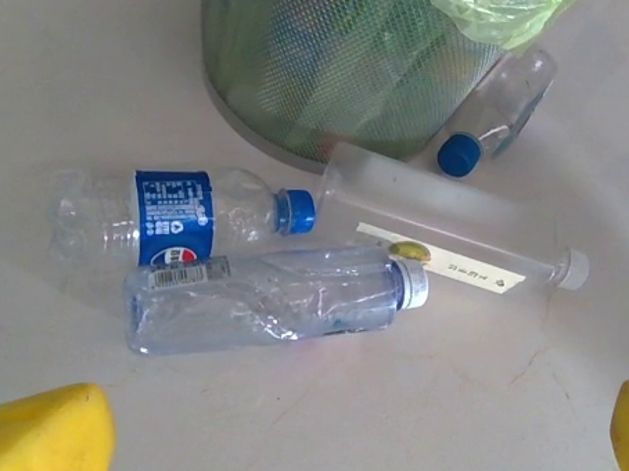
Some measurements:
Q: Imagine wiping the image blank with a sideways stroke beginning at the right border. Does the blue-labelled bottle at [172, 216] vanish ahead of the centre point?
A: No.
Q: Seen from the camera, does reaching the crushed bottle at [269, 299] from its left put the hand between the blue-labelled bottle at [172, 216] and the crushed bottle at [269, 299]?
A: Yes.
